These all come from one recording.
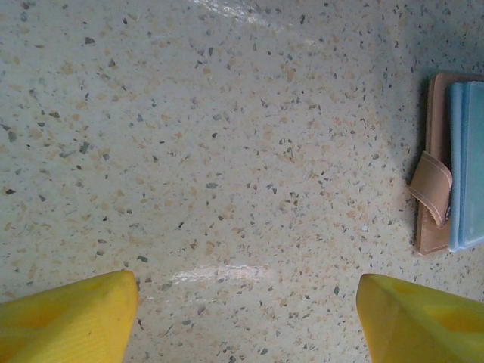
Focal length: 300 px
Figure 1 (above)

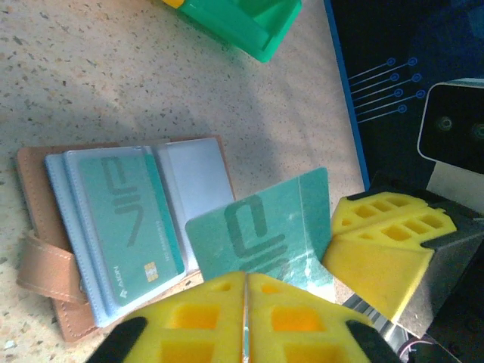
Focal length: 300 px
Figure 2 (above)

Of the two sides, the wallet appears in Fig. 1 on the right.
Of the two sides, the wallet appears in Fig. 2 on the left.
